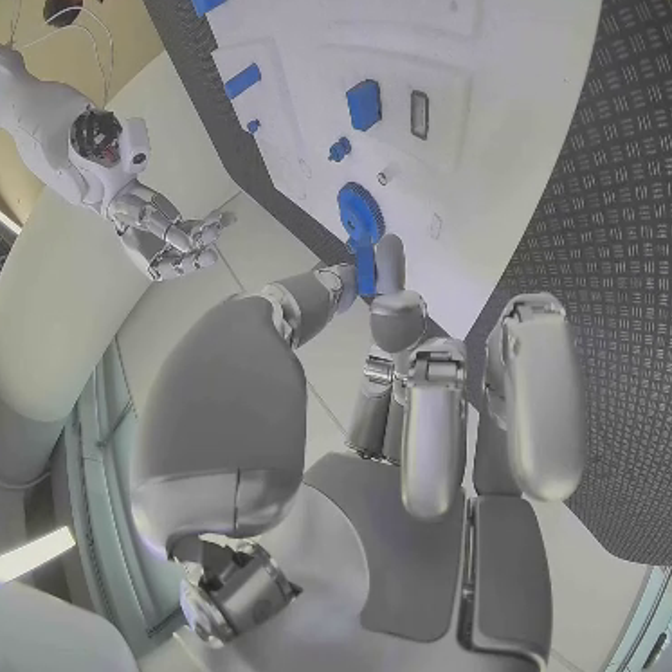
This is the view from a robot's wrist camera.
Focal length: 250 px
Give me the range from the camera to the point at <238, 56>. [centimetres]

About 17.9 cm.

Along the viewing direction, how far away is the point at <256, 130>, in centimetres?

About 24.8 cm.

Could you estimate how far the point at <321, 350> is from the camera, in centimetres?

About 101.9 cm.

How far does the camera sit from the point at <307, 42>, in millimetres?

About 130 mm.

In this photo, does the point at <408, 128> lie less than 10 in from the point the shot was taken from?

Yes.

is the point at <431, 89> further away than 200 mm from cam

No.

